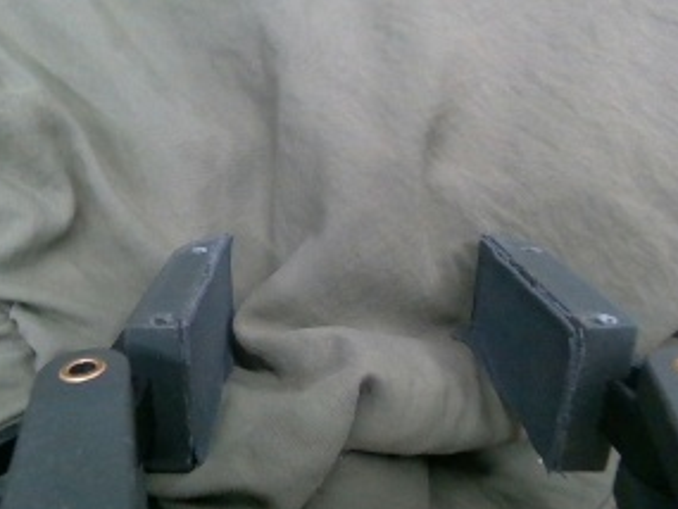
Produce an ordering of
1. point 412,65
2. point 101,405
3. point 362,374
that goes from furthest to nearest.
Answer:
point 412,65 → point 362,374 → point 101,405

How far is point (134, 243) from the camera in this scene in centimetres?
11.9

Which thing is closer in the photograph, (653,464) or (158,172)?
(653,464)

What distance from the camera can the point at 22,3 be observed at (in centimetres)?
16.0

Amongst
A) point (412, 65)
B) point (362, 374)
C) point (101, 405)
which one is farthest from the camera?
point (412, 65)

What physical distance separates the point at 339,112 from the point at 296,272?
4.1 cm

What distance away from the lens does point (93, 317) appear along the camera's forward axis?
0.362 feet

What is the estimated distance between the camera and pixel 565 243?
0.107 meters

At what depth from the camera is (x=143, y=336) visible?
0.233 ft

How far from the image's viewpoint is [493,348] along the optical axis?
0.094 metres

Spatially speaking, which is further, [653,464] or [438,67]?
[438,67]

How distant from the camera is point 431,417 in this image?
93mm

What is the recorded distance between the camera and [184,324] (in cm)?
7.2

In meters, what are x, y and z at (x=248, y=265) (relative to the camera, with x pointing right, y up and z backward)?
(-0.021, -0.002, -0.118)

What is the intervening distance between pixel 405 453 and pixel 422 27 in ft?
0.350

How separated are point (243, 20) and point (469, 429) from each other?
0.408 feet

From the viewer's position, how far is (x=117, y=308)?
0.112m

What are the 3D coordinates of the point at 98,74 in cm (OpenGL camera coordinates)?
(-7.2, 5.4, -15.0)

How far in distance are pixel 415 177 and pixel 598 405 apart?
59mm

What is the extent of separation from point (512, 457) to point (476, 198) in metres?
0.052

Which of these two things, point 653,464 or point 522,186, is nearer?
point 653,464

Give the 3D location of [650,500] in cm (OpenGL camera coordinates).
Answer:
(3.7, -3.0, -6.4)

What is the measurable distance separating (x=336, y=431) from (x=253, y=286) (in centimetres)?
4.0
